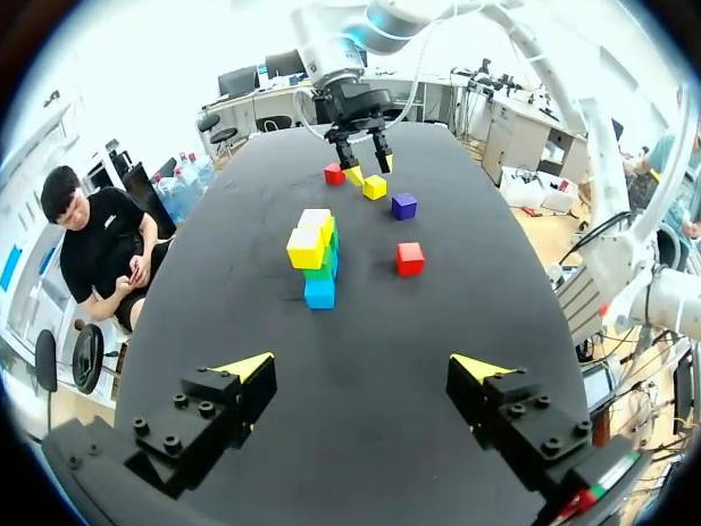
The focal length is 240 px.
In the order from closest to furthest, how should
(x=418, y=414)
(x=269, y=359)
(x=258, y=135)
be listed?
(x=269, y=359) < (x=418, y=414) < (x=258, y=135)

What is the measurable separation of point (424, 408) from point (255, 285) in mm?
264

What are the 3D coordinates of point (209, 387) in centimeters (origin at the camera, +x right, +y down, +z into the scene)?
(-4.7, 4.1, 6.1)

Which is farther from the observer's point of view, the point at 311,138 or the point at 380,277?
the point at 311,138

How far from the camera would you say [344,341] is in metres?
0.258

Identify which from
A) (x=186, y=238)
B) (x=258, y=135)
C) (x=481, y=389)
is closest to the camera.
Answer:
(x=481, y=389)

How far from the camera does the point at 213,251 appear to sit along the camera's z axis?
0.366 metres

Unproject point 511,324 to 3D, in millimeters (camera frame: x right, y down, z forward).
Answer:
(205, 77, 248)

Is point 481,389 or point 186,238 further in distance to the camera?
point 186,238

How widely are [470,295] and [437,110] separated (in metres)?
3.042

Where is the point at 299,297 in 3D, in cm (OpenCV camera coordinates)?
(-6.6, 4.3, 29.9)

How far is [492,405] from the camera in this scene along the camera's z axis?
57 millimetres

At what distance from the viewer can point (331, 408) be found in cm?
21.0

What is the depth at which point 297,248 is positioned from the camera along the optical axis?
9.10 inches

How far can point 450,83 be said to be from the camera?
5.979ft

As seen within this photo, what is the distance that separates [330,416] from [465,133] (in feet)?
9.817

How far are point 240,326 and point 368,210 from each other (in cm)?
27.2

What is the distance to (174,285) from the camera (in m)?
0.326

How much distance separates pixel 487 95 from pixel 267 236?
2.312 meters

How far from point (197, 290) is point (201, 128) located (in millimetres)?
2530

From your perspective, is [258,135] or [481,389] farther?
[258,135]

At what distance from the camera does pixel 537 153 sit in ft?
4.711

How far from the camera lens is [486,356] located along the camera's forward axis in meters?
0.228
